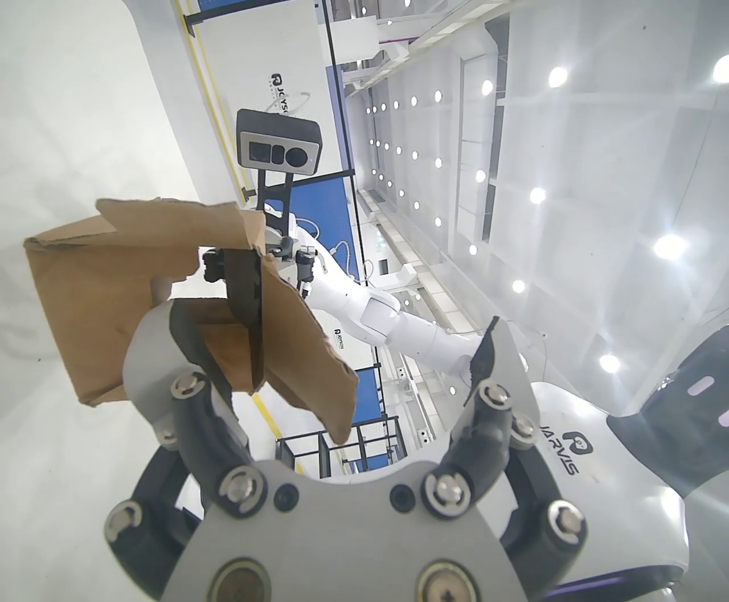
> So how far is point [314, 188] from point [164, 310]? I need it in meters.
2.956 m
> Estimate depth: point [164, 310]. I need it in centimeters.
9.4 cm
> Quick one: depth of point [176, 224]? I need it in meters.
0.095 m
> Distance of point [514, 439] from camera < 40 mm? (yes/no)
no
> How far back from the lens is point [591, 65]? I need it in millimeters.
2659 mm
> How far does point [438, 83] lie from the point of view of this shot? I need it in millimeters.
4983 mm
